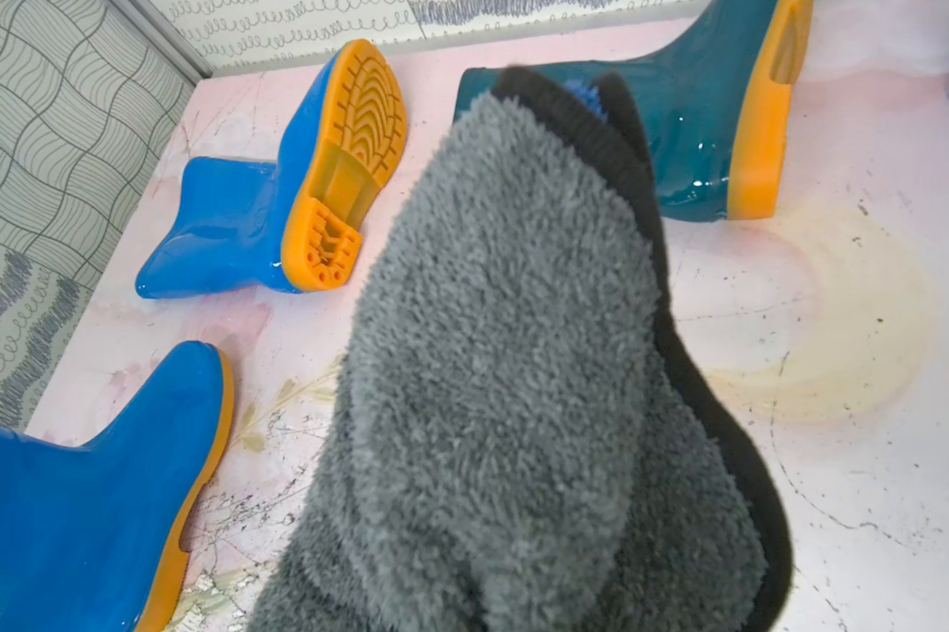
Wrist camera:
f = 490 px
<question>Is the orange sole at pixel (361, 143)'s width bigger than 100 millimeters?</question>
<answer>no</answer>
